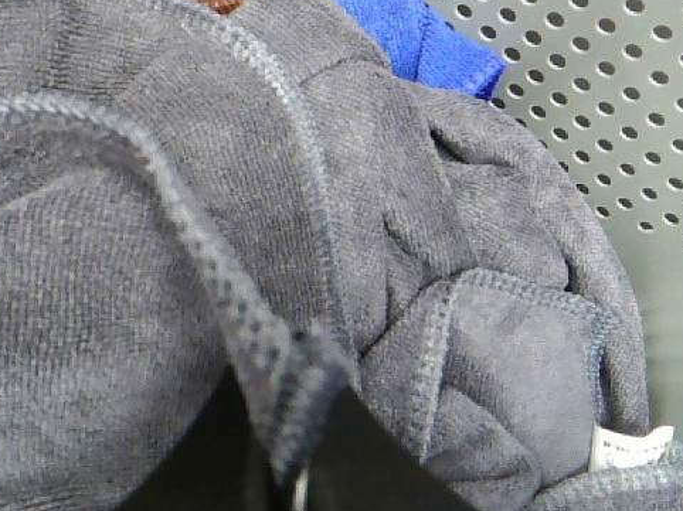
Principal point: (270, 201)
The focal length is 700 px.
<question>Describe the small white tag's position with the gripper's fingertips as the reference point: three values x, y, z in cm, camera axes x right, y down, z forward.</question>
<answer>[9.4, 3.6, 7.1]</answer>
